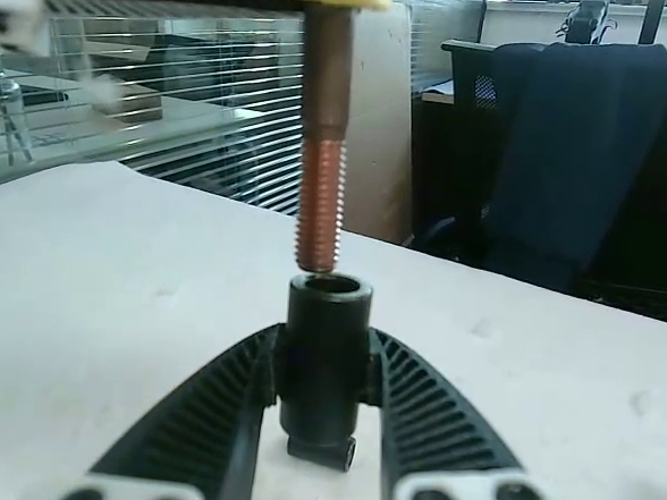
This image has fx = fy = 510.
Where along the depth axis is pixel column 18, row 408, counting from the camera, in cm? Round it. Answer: 30 cm.
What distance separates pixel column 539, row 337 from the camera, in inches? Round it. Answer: 16 in.
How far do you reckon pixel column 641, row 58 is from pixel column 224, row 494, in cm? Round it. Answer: 54 cm.
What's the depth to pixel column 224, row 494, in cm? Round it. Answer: 8 cm.
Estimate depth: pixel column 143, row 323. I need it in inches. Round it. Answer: 15 in.
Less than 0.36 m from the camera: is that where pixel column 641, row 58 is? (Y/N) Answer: N.
